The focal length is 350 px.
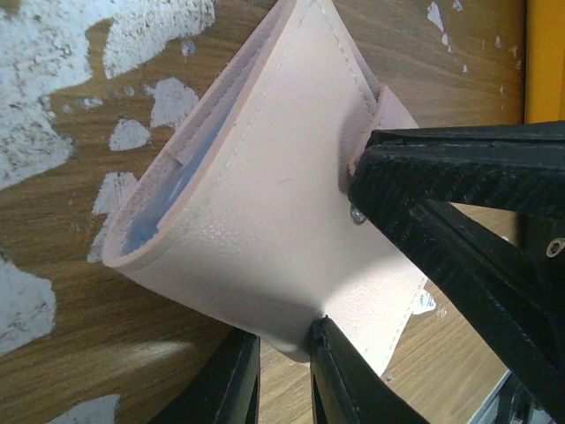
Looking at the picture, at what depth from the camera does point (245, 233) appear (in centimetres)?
6.6

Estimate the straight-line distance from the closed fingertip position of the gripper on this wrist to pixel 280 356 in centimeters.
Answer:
1.6

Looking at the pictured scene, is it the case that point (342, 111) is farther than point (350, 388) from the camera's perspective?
Yes

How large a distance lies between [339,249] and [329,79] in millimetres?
42

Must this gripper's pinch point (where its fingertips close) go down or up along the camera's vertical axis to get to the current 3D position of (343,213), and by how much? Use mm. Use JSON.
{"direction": "up", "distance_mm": 35}

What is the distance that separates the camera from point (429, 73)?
135 millimetres

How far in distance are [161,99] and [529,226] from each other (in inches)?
10.88

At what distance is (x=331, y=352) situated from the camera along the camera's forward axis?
0.236 feet

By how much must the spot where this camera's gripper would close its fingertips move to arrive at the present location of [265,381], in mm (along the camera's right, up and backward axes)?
(-6, -16, -10)

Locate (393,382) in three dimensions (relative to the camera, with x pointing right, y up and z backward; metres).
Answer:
(0.053, -0.080, -0.164)

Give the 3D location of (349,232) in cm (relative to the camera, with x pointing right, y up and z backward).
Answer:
(1.8, -0.5, -9.3)

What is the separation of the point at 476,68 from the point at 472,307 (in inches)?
5.15

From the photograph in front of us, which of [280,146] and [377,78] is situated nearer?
[280,146]

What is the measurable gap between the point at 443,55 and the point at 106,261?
146 mm

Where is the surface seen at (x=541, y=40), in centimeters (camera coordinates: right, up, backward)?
(13.9, 9.4, -18.4)

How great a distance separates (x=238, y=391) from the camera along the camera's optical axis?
0.230 feet

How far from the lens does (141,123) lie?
69mm

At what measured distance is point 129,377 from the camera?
7.6cm

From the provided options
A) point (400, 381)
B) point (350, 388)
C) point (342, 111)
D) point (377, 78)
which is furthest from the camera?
point (400, 381)

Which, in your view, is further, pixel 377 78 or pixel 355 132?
pixel 377 78

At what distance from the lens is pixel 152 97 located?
0.069 m

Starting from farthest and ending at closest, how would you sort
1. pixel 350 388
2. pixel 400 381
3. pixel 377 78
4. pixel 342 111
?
pixel 400 381 > pixel 377 78 > pixel 342 111 > pixel 350 388

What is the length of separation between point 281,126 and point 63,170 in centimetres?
4.0

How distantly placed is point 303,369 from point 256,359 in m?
0.040

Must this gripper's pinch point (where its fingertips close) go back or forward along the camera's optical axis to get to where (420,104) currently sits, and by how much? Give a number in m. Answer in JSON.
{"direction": "forward", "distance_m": 0.040}

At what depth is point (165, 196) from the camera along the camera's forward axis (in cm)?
6.9

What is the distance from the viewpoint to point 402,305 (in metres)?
0.122
